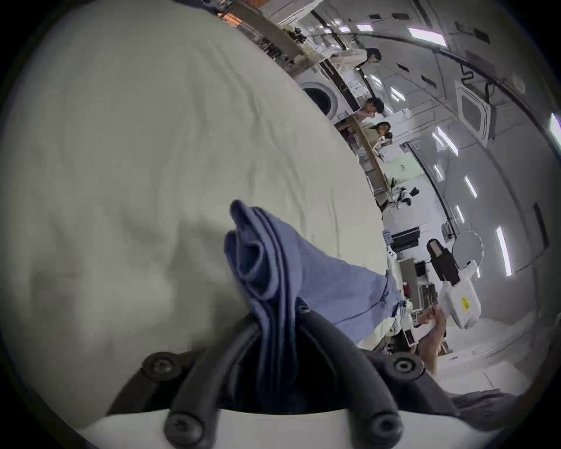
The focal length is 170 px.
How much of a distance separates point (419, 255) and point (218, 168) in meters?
7.929

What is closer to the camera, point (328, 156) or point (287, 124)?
point (287, 124)

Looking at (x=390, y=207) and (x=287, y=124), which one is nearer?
(x=287, y=124)

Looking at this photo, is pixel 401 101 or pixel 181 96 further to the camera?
pixel 401 101

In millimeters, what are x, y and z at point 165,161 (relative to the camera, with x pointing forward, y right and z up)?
(103, -89, 49)

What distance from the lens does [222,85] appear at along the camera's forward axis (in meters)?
0.175

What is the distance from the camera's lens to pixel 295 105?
41.3cm

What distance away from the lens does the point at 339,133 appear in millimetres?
1019

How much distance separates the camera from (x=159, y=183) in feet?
0.318

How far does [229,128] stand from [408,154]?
251.02 inches

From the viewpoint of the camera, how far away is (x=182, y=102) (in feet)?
0.398

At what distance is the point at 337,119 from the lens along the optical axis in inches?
51.51

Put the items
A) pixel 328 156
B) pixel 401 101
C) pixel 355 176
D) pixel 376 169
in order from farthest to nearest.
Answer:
pixel 401 101 > pixel 376 169 > pixel 355 176 > pixel 328 156

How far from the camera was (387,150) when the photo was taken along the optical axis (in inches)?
216.87

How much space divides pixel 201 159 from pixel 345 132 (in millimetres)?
2500

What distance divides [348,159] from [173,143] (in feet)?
2.797

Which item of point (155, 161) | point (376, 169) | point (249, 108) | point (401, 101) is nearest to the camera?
point (155, 161)

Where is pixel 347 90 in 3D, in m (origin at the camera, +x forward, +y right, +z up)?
(1.026, 0.562, 1.135)

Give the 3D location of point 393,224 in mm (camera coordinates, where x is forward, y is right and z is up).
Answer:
(4330, 3429, 19)

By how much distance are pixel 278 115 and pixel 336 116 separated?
1.374 m

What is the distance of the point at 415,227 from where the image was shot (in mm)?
4121

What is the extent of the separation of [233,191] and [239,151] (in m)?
0.055

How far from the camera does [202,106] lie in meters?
0.142
